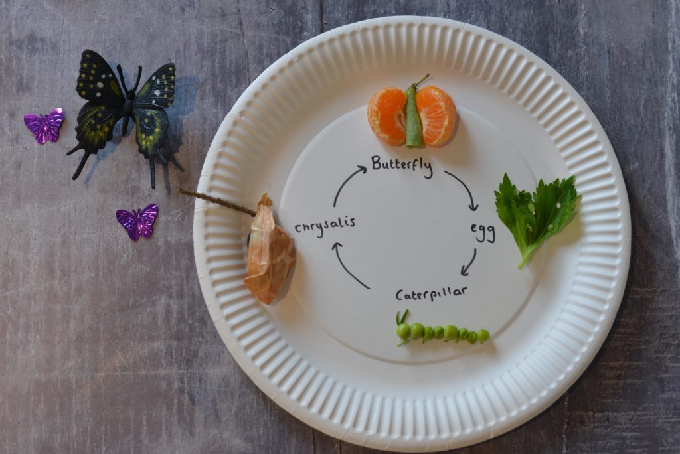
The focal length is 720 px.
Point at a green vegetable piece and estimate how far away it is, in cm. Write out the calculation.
Location: (535, 211)
Opposite edges: (508, 227), (575, 188)
Size in pixels = sqrt((575 - 508)^2 + (227 - 188)^2) = 78 px
Actual size: about 4.2 cm
Depth = focal length * actual size / size in pixels = 720 * 4.2 / 78 = 38.8 cm
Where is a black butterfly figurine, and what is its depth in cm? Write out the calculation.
Location: (121, 107)
Opposite edges: (76, 87), (167, 130)
Size in pixels = sqrt((167 - 76)^2 + (130 - 87)^2) = 101 px
Actual size: about 5.4 cm
Depth = focal length * actual size / size in pixels = 720 * 5.4 / 101 = 38.5 cm
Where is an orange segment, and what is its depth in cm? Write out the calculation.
Location: (435, 115)
Opposite edges: (431, 86), (440, 145)
Size in pixels = sqrt((440 - 431)^2 + (145 - 86)^2) = 60 px
Actual size: about 3.2 cm
Depth = focal length * actual size / size in pixels = 720 * 3.2 / 60 = 38.4 cm
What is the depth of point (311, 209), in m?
0.388
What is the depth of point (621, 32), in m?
0.408
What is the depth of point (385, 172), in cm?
38.9
